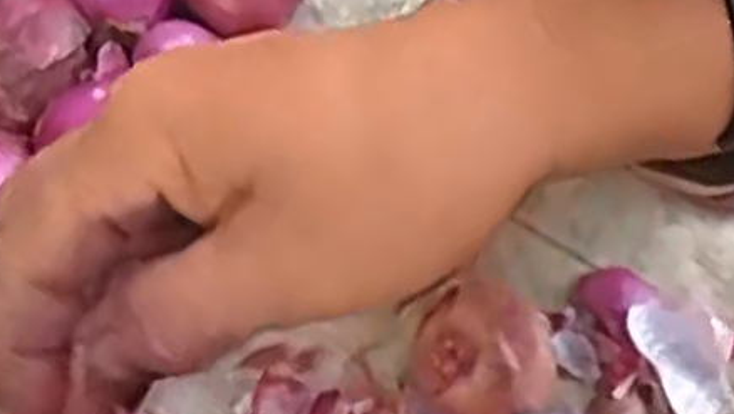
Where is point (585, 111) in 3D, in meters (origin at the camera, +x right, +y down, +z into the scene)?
(0.043, -0.019, 0.236)

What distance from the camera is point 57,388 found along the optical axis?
267 millimetres

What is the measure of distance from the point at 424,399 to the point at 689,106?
486mm

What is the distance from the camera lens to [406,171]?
0.23 metres

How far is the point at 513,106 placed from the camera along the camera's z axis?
0.23 meters

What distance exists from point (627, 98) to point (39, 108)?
55.0 cm

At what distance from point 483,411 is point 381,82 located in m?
0.48

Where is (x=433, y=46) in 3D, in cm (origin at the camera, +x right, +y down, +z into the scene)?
(1.3, -3.2, 24.0)

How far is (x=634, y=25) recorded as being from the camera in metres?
0.24

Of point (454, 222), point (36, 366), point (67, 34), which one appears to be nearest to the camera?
point (454, 222)

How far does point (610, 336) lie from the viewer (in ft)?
2.46

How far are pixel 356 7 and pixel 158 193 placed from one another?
0.58 meters

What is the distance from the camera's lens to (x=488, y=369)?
68.0 cm

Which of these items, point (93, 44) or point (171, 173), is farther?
point (93, 44)

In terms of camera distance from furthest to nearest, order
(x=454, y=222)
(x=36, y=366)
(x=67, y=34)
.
(x=67, y=34), (x=36, y=366), (x=454, y=222)

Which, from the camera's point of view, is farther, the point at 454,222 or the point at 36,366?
the point at 36,366

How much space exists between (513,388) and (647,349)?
0.11 m

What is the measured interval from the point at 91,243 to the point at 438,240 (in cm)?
7.2

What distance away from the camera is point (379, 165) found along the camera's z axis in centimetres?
23.3

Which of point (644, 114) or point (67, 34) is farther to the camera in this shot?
point (67, 34)

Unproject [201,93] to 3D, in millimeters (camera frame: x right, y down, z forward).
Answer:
(-32, -22, 241)

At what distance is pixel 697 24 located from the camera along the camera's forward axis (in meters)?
0.24

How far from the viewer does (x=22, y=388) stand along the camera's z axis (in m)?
0.27
